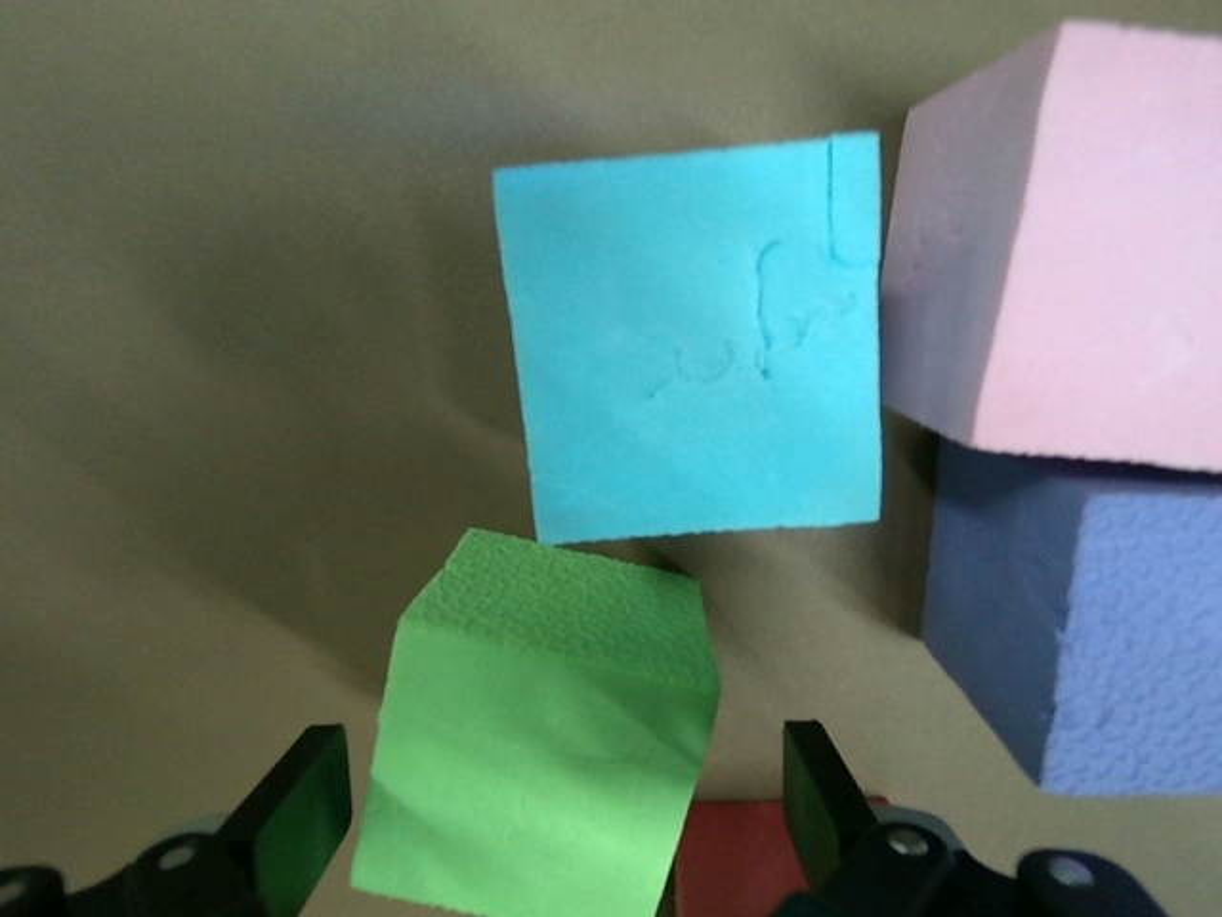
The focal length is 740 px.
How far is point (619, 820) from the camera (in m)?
0.130
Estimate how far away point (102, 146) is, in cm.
16.6
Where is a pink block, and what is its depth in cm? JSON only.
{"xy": [1054, 262], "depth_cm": 11.1}
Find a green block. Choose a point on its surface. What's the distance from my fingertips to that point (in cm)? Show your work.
Where the fingertips would meet: pixel (566, 730), depth ≈ 16.4 cm
Green block: pixel (548, 705), depth ≈ 12.7 cm
Ahead = object depth − fingertip depth = 12.7 − 16.4 = -3.7 cm
Right of the fingertips ≈ -0.1 cm
Down from the fingertips ≈ -1.8 cm
Straight-line distance = √(ahead² + right² + down²) = √((-3.7)² + (-0.1)² + (-1.8)²) = 4.1 cm
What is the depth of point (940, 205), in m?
0.139
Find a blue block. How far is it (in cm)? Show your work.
Pixel: (694, 291)
Opposite edges: (684, 152), (721, 529)
Size in pixels = √((721 − 684)² + (529 − 152)²) = 379 px
Real size ≈ 5.9 cm
Distance = focal length × real size / size in pixels = 740 × 5.9 / 379 = 11.5 cm
